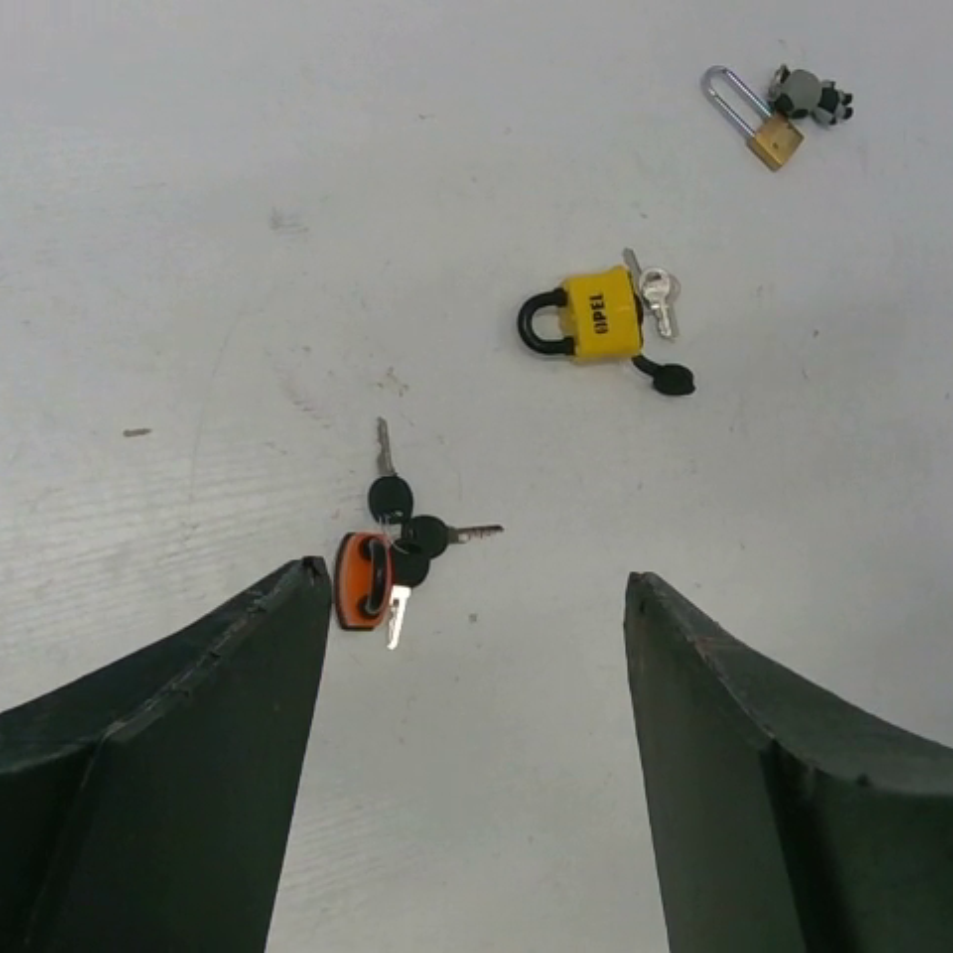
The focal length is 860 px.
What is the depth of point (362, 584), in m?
0.405
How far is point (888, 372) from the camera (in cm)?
54.8
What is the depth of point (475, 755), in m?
0.431
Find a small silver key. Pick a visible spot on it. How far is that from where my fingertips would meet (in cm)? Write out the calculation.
Where the fingertips would meet: at (471, 585), depth ≈ 14.9 cm
Small silver key: at (662, 286), depth ≈ 49.9 cm
Ahead = object depth - fingertip depth = 49.9 - 14.9 = 35.0 cm
Right of the fingertips ≈ 9.8 cm
Down from the fingertips ≈ -13.3 cm
Total distance = √(ahead² + right² + down²) = √(35.0² + 9.8² + (-13.3)²) = 38.7 cm
